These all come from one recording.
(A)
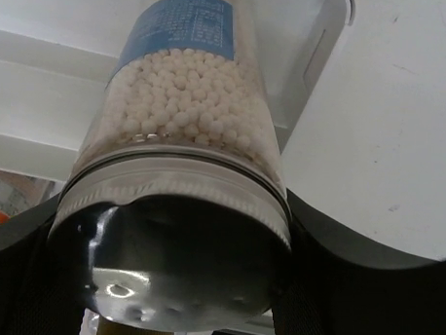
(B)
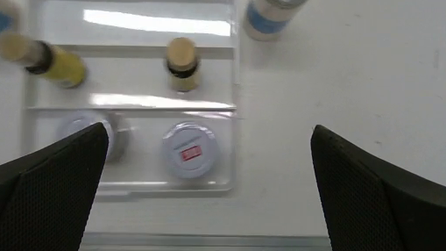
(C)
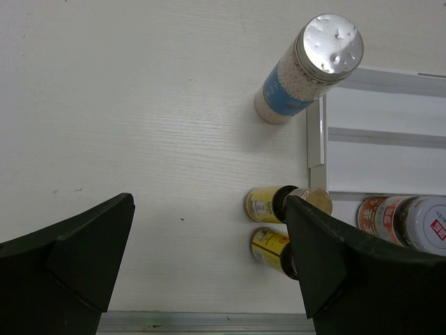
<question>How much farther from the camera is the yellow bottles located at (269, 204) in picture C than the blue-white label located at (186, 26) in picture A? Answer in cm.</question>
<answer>12.9cm</answer>
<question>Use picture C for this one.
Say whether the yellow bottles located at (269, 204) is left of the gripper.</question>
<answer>no</answer>
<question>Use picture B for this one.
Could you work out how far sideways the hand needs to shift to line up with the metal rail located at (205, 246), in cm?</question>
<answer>1.7cm left</answer>
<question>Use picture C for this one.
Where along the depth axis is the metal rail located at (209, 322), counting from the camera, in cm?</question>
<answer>33.2cm</answer>
